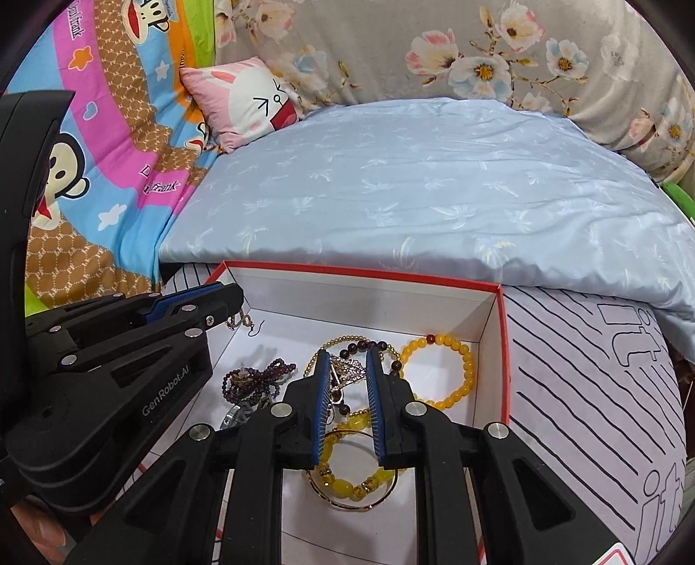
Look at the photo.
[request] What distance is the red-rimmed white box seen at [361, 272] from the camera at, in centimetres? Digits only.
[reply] 18.7
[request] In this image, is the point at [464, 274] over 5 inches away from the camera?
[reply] Yes.
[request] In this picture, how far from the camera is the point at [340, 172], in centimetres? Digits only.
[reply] 38.8
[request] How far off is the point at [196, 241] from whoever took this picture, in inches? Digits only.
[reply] 12.6
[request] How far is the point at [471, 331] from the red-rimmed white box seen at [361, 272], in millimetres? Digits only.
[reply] 98
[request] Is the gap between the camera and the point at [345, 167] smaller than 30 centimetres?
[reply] No.
